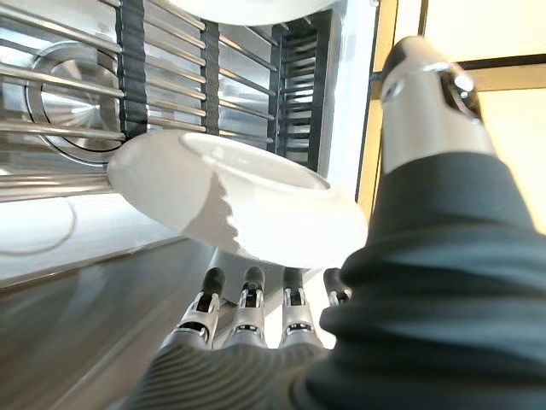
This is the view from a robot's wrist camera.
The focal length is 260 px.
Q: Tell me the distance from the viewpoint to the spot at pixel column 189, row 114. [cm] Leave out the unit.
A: 26.3
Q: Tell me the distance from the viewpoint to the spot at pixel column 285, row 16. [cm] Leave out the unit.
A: 27.9
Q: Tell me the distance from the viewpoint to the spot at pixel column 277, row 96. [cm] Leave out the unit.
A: 36.0
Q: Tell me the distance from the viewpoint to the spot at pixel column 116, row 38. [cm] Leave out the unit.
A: 20.1
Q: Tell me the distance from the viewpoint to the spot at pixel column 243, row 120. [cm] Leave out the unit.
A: 32.4
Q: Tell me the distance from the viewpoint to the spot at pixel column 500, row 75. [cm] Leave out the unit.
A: 35.5
